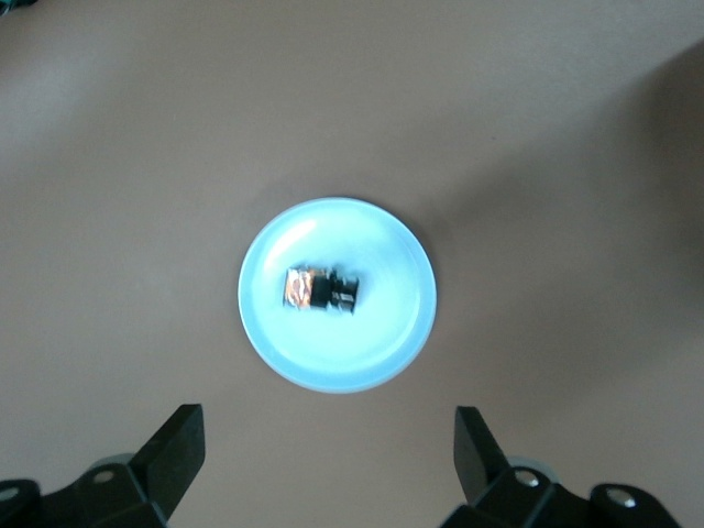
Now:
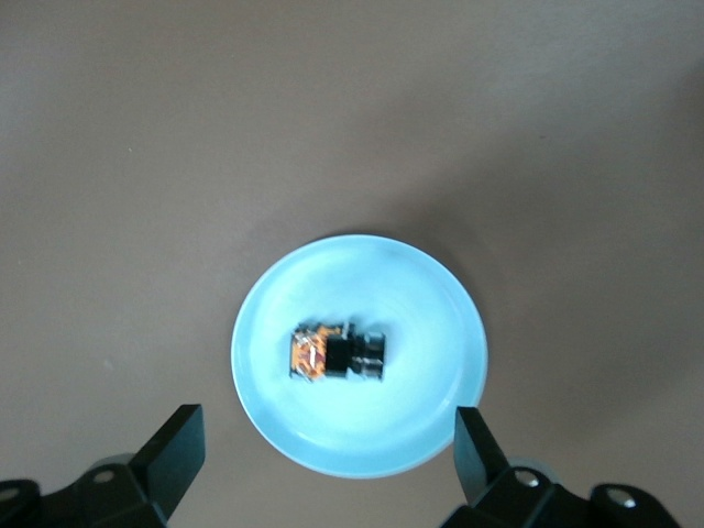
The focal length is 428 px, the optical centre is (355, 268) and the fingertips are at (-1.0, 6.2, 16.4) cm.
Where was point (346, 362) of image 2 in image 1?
[327, 296]
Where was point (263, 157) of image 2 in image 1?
[277, 133]
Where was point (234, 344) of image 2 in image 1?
[241, 278]
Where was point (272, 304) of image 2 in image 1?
[273, 247]
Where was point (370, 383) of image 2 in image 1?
[344, 315]
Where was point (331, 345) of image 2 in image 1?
[317, 282]
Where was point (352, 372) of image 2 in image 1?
[331, 305]
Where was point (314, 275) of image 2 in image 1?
[308, 227]
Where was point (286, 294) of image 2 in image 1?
[285, 240]
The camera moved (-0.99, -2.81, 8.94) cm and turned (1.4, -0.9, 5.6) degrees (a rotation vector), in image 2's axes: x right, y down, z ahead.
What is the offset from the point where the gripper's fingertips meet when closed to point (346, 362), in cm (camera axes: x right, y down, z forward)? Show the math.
In image 1: (327, 296)
Lens distortion: small
Without the rotation = (327, 296) rotated by (-1.4, 0.9, -5.6) degrees = (337, 309)
Disparity in y = 309 - 362 = -53 px
Pixels from centre = 309 - 268 = 41 px
Depth = (focal length × move down - pixels from centre × move ahead) / disparity = (428 × (-2.81) - 41 × 8.94) / (-53) = (-1202.68 - 366.54) / (-53) = -1569.22 / (-53) = 29.6 cm
Right of the camera = (x - centre x) × depth / focal length = (346 - 355) × 29.6 / 428 = -0.6 cm
Down from the camera = (y - centre y) × depth / focal length = (362 - 268) × 29.6 / 428 = 6.5 cm
Offset = (right, down, depth) - fingertips = (-0.6, 6.5, 29.6) - (-1.0, 6.2, 16.4) = (0.4, 0.3, 13.2) cm
Between the fingers? no
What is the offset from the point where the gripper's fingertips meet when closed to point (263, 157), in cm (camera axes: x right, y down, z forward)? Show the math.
In image 1: (277, 133)
Lens distortion: small
Without the rotation = (277, 133) rotated by (-1.4, 0.9, -5.6) degrees = (272, 153)
Disparity in x = 272 - 263 = 9 px, too small to triangulate
Depth ≈ 30.5 cm
Right of the camera = (x - centre x) × depth / focal length = (263 - 355) × 30.5 / 428 = -6.6 cm
Down from the camera = (y - centre y) × depth / focal length = (157 - 268) × 30.5 / 428 = -7.9 cm
Offset = (right, down, depth) - fingertips = (-6.6, -7.9, 30.5) - (-1.0, 6.2, 16.4) = (-5.6, -14.1, 14.1) cm
Between the fingers? no
